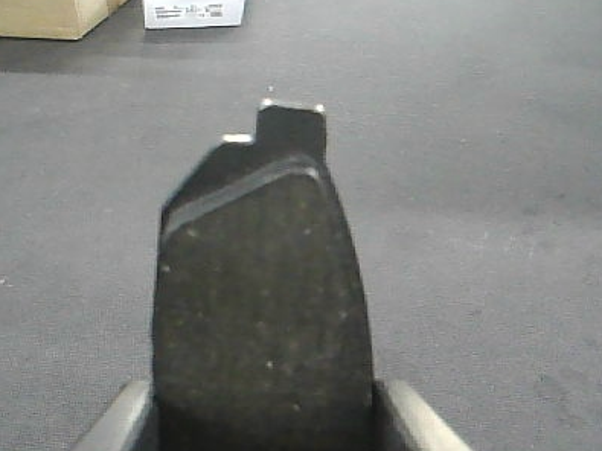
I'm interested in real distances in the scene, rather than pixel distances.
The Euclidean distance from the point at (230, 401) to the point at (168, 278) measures 2.2 cm.
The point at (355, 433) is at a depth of 11.9 cm.
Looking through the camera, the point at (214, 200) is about 11.4 cm away.
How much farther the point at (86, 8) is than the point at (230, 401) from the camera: 94.2 cm.
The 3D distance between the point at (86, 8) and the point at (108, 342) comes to 66.9 cm.
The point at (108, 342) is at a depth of 53.9 cm.
